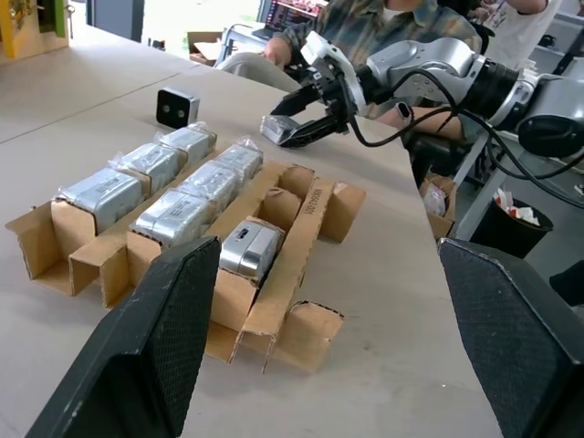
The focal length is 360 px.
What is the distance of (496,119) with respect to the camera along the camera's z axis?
388 mm

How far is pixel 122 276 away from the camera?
0.19 meters

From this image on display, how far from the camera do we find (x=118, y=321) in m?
0.06

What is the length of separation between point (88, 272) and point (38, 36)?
427 mm

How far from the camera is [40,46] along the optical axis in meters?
0.46

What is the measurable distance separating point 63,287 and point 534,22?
4.625 ft

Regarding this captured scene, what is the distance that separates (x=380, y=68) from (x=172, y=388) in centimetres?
40.9

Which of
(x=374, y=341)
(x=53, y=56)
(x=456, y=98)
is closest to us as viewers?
(x=374, y=341)

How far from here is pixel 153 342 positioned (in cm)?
6.0

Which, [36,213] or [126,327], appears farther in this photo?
[36,213]

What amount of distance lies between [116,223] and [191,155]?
9.4 cm

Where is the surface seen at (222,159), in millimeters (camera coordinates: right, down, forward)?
(-52, -46, 267)

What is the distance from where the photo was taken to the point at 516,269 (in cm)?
7.3

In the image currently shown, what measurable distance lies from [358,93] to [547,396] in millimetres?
364

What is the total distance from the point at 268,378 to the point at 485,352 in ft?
0.41

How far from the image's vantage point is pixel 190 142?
28.3 cm

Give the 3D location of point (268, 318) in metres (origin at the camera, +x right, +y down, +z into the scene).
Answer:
(-0.011, 0.046, 0.171)

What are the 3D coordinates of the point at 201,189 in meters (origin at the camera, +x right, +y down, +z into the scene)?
(-0.058, -0.020, 0.227)

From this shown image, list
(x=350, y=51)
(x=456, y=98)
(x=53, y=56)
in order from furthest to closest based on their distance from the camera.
1. (x=350, y=51)
2. (x=53, y=56)
3. (x=456, y=98)

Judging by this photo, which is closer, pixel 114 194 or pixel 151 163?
pixel 114 194

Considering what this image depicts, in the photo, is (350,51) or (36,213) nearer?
(36,213)

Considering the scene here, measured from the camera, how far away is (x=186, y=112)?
387 millimetres

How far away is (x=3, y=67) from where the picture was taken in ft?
1.32
